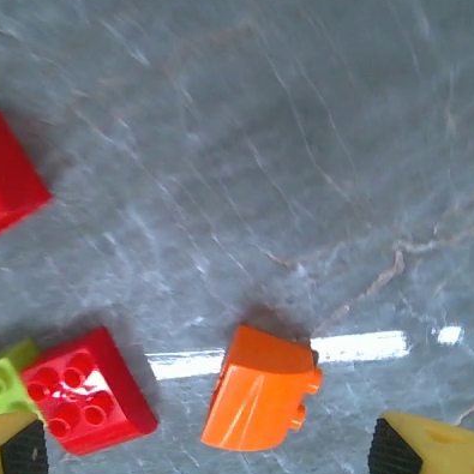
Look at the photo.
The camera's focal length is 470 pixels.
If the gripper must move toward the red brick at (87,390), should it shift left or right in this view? left
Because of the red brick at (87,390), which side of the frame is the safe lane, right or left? right
